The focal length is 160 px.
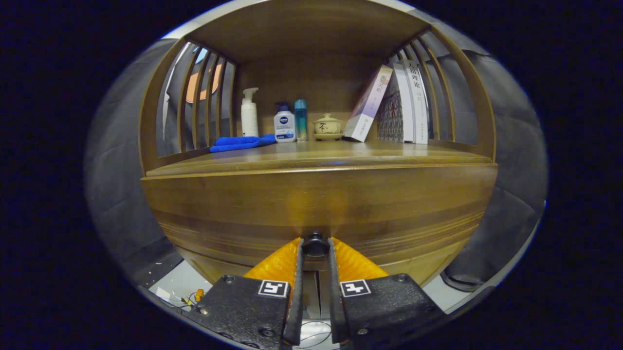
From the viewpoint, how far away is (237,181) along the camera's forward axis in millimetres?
124

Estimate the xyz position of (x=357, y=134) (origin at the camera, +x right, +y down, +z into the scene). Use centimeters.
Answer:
(8.5, -10.2, 30.7)

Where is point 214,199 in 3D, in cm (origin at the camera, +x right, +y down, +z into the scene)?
(-10.1, 2.5, 13.0)

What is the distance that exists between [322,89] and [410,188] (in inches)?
17.01

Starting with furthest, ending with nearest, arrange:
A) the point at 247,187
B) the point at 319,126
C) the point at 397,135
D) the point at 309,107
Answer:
1. the point at 309,107
2. the point at 319,126
3. the point at 397,135
4. the point at 247,187

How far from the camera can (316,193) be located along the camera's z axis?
12.6cm

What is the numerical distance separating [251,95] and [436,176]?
1.515 ft

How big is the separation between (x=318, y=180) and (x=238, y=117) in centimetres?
46.1

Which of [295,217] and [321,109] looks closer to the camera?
[295,217]

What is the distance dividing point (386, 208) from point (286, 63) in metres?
0.539

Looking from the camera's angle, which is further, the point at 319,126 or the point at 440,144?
the point at 319,126

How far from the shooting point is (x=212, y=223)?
13.8 cm

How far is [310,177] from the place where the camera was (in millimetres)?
122

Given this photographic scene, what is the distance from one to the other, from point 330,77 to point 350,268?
52.3 centimetres

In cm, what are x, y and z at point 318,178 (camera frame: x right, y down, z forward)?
(0.2, 0.1, 12.2)

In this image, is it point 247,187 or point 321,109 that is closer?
point 247,187

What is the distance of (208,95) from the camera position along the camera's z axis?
0.271 m

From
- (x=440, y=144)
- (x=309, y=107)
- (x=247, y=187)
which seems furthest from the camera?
(x=309, y=107)

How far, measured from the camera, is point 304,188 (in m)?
0.125

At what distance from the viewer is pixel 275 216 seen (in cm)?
13.2

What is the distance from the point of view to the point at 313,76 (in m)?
0.388

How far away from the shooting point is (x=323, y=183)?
12.3cm

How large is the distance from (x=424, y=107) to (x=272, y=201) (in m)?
0.382
